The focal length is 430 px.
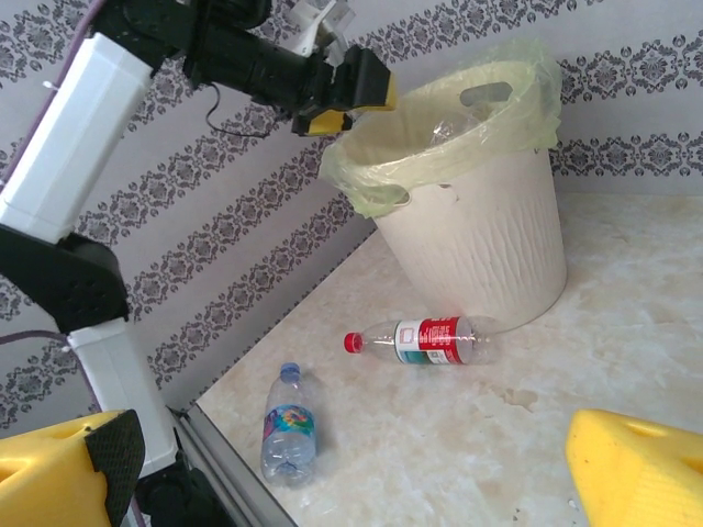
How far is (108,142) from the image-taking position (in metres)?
0.380

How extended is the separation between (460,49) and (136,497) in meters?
0.819

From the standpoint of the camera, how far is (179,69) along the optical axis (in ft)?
2.488

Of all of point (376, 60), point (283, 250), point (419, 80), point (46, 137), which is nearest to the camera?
point (46, 137)

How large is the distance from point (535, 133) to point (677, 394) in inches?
12.19

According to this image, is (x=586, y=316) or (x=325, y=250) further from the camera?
(x=325, y=250)

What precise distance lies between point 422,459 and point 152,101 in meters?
0.708

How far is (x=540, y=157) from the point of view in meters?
0.495

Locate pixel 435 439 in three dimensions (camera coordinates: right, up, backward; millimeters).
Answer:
(102, -209, -524)

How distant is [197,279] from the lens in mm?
839

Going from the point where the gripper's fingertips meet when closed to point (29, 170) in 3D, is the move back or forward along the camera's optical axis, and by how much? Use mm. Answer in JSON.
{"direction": "forward", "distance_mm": 260}

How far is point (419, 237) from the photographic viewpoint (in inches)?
20.87

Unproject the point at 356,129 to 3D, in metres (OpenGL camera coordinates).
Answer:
(0.007, 0.204, -0.632)

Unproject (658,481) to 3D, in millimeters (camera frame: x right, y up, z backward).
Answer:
(48, -34, -67)

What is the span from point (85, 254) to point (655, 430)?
0.441 meters

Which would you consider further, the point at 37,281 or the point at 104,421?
the point at 37,281

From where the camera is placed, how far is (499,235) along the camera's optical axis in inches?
20.02

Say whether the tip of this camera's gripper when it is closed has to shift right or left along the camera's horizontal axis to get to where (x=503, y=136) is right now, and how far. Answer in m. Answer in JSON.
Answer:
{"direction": "right", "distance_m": 0.155}

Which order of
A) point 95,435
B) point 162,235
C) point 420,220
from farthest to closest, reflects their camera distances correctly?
point 162,235
point 420,220
point 95,435

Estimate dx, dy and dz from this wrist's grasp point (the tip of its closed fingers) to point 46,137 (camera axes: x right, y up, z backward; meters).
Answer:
(-0.253, 0.143, -0.261)

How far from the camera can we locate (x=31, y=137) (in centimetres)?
36.2

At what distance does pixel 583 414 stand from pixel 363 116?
2.027 feet

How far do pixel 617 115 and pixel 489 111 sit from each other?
0.199 meters

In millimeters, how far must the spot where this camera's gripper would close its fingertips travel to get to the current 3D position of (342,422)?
550

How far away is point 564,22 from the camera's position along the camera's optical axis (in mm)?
610

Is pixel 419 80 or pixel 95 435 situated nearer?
pixel 95 435

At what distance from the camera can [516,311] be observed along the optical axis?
0.582m
